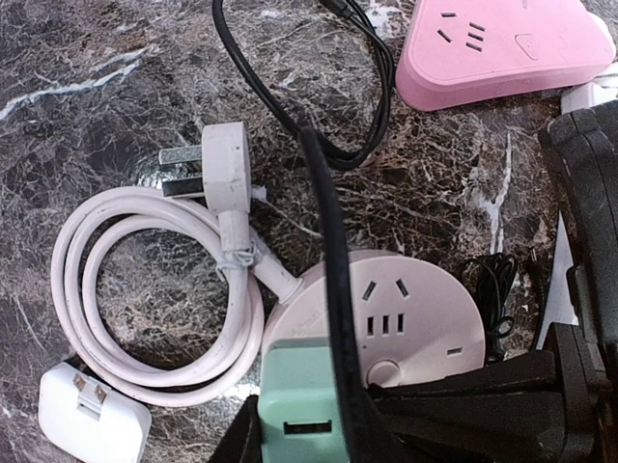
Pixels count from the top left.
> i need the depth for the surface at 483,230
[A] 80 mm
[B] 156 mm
[B] 156 mm
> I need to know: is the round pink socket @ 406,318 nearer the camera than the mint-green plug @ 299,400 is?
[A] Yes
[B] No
[B] No
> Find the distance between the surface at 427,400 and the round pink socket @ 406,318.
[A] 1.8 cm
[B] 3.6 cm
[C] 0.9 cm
[B] 3.6 cm
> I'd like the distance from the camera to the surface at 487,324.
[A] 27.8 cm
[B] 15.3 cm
[B] 15.3 cm
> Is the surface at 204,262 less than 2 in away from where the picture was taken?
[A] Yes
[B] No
[B] No
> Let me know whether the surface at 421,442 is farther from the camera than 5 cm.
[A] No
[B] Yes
[B] Yes
